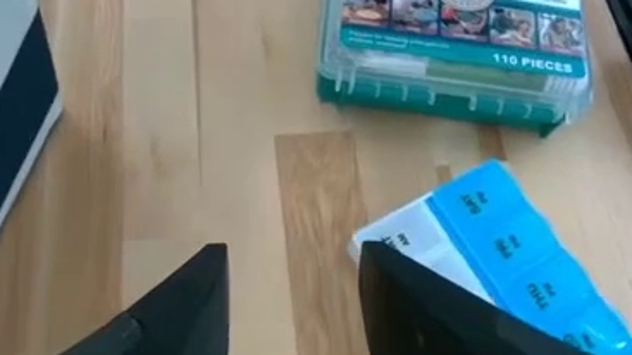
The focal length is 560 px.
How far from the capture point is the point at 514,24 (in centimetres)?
31.7

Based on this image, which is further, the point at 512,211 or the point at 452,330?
the point at 512,211

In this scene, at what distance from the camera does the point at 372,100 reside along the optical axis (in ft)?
1.069

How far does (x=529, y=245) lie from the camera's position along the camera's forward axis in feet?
0.933

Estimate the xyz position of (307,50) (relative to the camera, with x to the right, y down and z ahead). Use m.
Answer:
(-0.006, -0.080, 0.354)

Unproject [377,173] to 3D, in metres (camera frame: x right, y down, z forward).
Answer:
(0.034, -0.003, 0.326)

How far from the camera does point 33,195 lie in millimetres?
294

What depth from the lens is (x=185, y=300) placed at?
7.7 cm

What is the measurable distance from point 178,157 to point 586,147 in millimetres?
240

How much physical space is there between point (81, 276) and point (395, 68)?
199mm

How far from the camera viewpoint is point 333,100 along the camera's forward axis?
330 mm

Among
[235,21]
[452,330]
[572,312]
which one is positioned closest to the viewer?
[452,330]

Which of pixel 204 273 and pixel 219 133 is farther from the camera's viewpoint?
pixel 219 133

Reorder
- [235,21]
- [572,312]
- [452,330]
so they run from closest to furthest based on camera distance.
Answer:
[452,330], [572,312], [235,21]

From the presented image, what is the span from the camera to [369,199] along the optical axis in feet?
1.047

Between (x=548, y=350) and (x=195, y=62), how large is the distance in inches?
12.01

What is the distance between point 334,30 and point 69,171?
168mm

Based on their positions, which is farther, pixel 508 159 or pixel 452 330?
pixel 508 159

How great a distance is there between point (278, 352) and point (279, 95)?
5.86 inches

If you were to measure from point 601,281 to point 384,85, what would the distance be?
0.156 meters

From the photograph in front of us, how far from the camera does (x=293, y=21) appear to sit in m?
0.361

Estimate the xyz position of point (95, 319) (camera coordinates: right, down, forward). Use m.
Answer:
(-0.113, 0.073, 0.274)

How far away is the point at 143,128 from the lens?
0.319 meters
